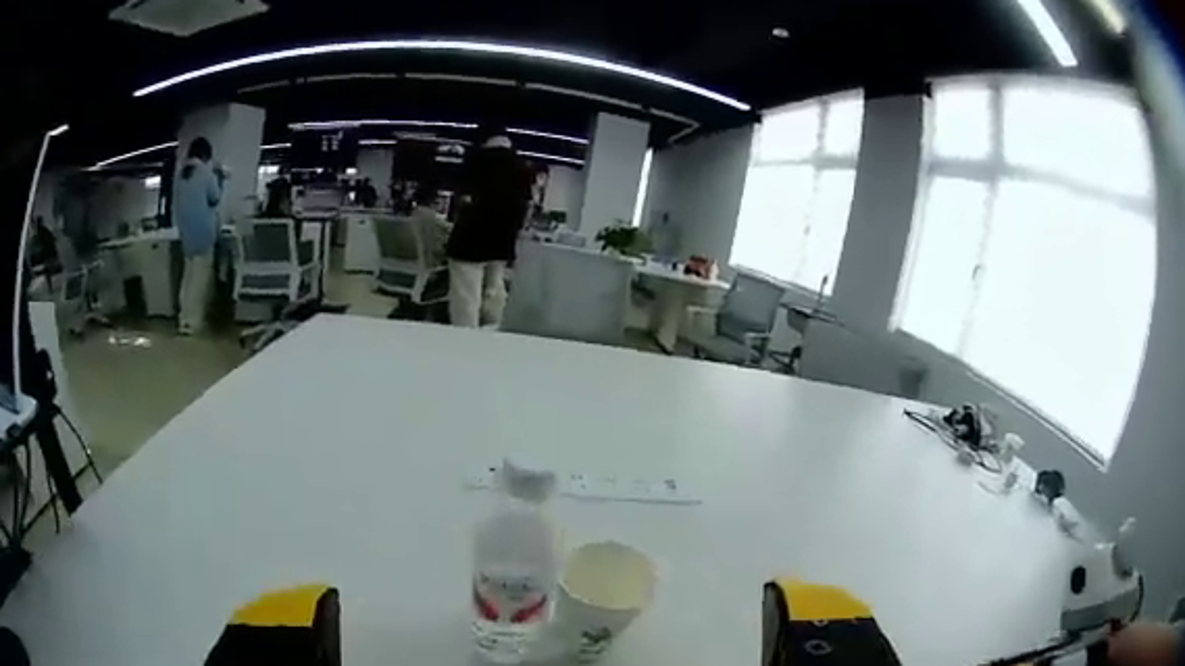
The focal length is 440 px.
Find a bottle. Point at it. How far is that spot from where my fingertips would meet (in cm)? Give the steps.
Where the fingertips would meet: pixel (543, 567), depth ≈ 12.4 cm
Bottle: pixel (517, 542), depth ≈ 23.2 cm
Forward = object depth − fingertip depth = 23.2 − 12.4 = 10.8 cm
Right of the fingertips ≈ -1.6 cm
Down from the fingertips ≈ 2.9 cm
Distance = √(forward² + right² + down²) = √(10.8² + (-1.6)² + 2.9²) = 11.3 cm
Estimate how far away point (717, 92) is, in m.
3.39
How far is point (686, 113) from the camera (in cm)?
457.7
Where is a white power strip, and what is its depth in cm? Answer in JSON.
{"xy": [582, 485], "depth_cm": 51.9}
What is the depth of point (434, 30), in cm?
284.6
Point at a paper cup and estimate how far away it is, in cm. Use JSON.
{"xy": [609, 579], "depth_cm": 28.6}
